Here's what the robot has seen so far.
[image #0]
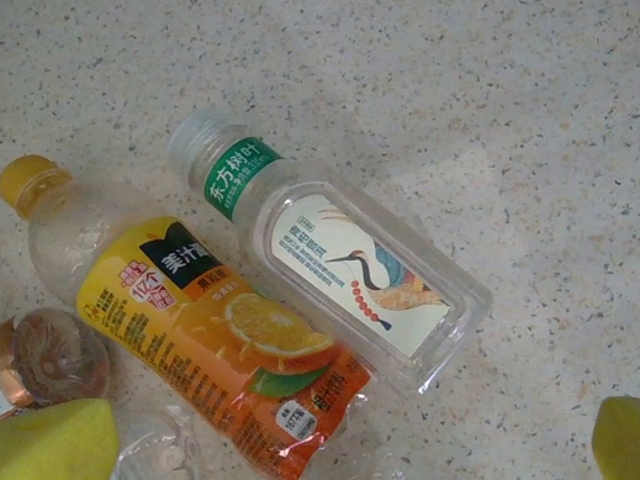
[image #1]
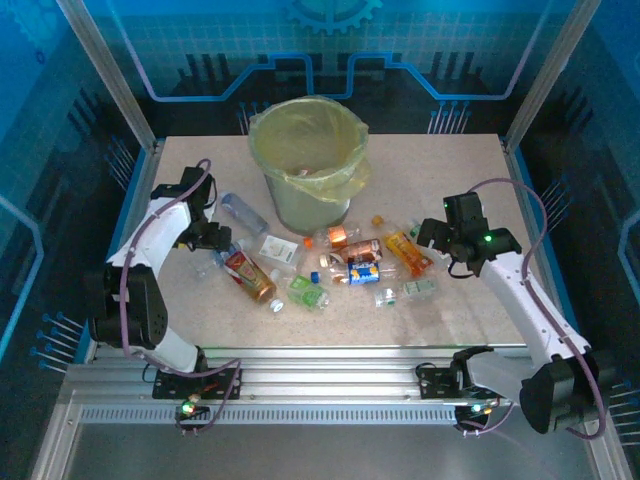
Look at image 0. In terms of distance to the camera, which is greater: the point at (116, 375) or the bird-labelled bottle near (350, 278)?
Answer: The point at (116, 375) is the more distant one.
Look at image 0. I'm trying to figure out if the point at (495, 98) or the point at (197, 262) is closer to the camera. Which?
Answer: The nearer one is the point at (197, 262).
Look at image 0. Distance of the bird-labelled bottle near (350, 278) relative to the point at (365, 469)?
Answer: I'd say 0.108 m.
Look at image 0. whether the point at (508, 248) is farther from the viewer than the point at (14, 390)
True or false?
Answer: True.
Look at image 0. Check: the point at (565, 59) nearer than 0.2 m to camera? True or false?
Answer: False.
